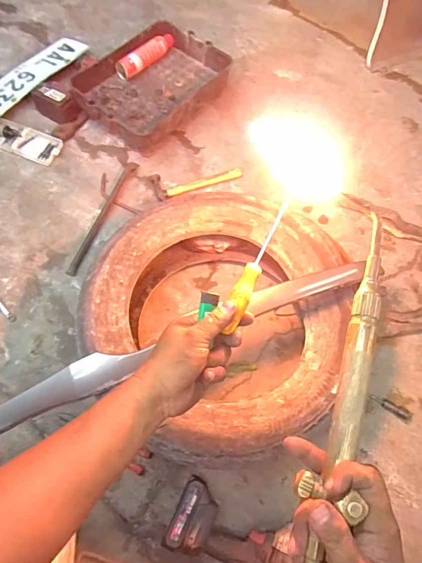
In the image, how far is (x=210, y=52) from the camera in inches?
44.87

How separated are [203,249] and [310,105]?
650 mm

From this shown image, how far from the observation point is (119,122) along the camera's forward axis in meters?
1.012

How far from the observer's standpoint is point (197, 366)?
427 mm

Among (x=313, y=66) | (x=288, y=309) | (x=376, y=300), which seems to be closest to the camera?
(x=376, y=300)

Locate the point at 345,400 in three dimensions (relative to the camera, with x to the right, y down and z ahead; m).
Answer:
(0.132, 0.116, 0.384)

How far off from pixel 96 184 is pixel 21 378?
1.717 feet

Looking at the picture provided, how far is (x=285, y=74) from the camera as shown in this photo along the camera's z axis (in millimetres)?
1258

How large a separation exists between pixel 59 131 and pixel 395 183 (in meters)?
0.944

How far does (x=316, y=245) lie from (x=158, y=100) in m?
0.642

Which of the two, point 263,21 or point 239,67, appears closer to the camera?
point 239,67

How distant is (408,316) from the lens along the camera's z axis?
91.1cm

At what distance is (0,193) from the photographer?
1.018m

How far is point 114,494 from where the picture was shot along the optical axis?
72.5 cm

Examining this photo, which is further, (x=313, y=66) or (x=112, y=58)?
(x=313, y=66)

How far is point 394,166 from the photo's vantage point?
109.6cm

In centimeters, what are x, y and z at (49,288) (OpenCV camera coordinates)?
(-37.6, 1.6, 91.1)

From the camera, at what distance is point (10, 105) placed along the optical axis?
112.8cm

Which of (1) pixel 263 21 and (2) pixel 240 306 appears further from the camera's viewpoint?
(1) pixel 263 21

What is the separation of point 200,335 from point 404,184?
2.945ft

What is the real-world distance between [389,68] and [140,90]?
2.583 ft

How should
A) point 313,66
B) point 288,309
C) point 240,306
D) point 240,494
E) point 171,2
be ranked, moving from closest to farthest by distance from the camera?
point 240,306
point 240,494
point 288,309
point 313,66
point 171,2

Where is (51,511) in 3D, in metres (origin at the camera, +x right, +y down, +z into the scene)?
(-0.137, 0.199, 0.338)
